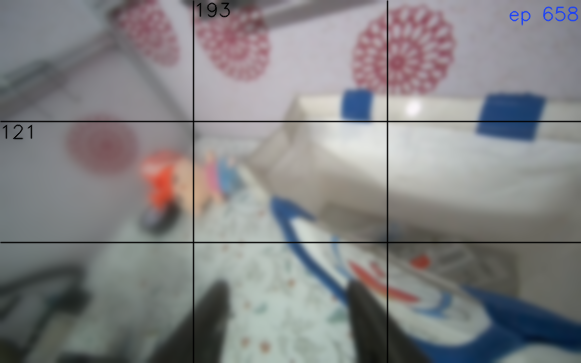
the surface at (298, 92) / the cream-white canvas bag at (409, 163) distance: 35.6 cm
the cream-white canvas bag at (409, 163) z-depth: 24.9 cm
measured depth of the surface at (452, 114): 21.2 cm
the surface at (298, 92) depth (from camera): 52.5 cm
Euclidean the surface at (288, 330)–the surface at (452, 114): 35.3 cm
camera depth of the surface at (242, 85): 58.0 cm
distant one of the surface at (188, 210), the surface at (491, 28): the surface at (188, 210)
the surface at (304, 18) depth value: 39.7 cm
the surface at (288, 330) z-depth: 32.2 cm
